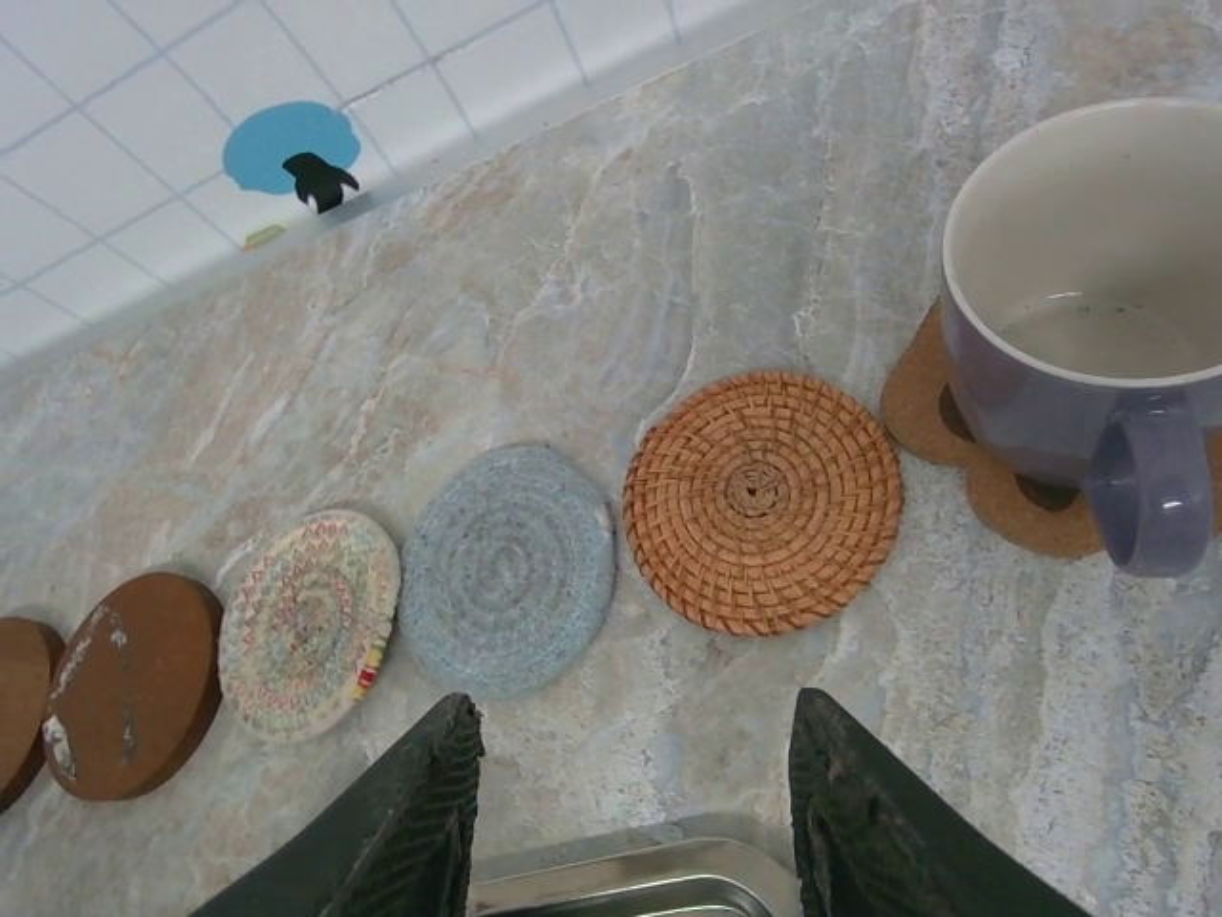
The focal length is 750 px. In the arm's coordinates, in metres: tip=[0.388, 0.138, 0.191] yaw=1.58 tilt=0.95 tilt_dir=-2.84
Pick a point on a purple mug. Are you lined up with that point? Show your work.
Purple mug: at (1089, 306)
Going straight down, the gripper lands at: (833, 779)
Gap right in the image ≈ 0.107 m
Gap up in the image ≈ 0.151 m
Image right, in the arm's axes = (cos(yaw), sin(yaw)) = (cos(1.58), sin(1.58)) = (-0.009, 1.000)
Image up, in the arm's axes = (-sin(yaw), cos(yaw)) = (-1.000, -0.009)
Move = gap right × image right + gap up × image up = 0.107 × (-0.009, 1.000) + 0.151 × (-1.000, -0.009) = (-0.152, 0.106) m
Target = tip + move = (0.388, 0.138) + (-0.152, 0.106) = (0.236, 0.244) m
Distance to move = √((-0.152)² + 0.106²) = 0.185 m
Lined up (within 0.02 m)? 0.185 ≥ 0.02, so no
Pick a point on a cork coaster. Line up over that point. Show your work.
Cork coaster: at (925, 392)
Going straight down, the gripper lands at: (833, 779)
Gap right in the image ≈ 0.049 m
Gap up in the image ≈ 0.133 m
Image right, in the arm's axes = (cos(yaw), sin(yaw)) = (cos(1.58), sin(1.58)) = (-0.009, 1.000)
Image up, in the arm's axes = (-sin(yaw), cos(yaw)) = (-1.000, -0.009)
Move = gap right × image right + gap up × image up = 0.049 × (-0.009, 1.000) + 0.133 × (-1.000, -0.009) = (-0.133, 0.048) m
Target = tip + move = (0.388, 0.138) + (-0.133, 0.048) = (0.255, 0.186) m
Distance to move = √((-0.133)² + 0.048²) = 0.141 m
Lined up before moving (within 0.02 m)? 0.141 ≥ 0.02, so no
